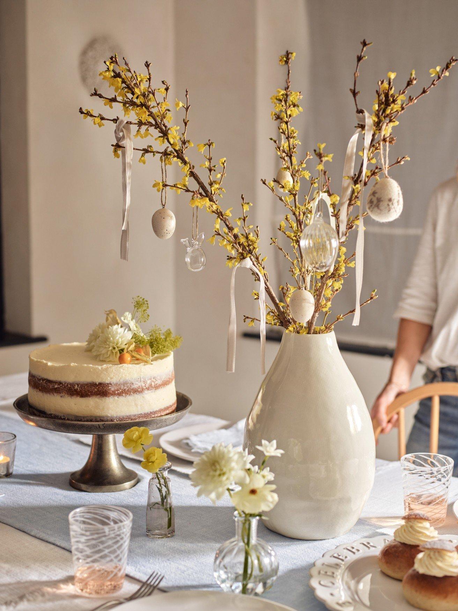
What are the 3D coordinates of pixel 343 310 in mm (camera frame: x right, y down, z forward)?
(525, 25, 2992)

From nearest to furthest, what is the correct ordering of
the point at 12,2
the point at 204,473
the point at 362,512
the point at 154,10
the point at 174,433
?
the point at 204,473 < the point at 362,512 < the point at 174,433 < the point at 12,2 < the point at 154,10

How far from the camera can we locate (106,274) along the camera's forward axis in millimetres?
3209

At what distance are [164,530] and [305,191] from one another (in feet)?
7.60

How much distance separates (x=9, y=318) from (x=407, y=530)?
2.54 metres

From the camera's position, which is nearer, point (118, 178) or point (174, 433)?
point (174, 433)

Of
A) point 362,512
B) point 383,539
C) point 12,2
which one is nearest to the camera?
point 383,539

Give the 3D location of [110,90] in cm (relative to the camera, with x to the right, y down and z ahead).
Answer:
(-57, -103, 313)

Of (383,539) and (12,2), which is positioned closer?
(383,539)

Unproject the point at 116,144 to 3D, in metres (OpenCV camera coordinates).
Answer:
(-0.18, -0.25, 1.03)

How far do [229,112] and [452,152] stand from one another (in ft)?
3.84

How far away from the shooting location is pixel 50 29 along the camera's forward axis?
2842mm

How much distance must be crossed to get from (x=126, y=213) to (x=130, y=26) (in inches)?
98.6

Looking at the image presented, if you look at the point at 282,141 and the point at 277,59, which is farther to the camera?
the point at 277,59

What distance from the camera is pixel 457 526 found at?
1.06 meters

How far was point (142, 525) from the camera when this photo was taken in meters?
1.04

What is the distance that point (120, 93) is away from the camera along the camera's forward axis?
3.10ft

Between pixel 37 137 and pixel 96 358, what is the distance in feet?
6.21

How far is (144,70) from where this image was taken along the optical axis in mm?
3326

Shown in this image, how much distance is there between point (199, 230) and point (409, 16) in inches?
58.2

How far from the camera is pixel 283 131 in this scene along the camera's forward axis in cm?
94

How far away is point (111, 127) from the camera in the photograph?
3156mm

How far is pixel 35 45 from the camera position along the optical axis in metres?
2.79
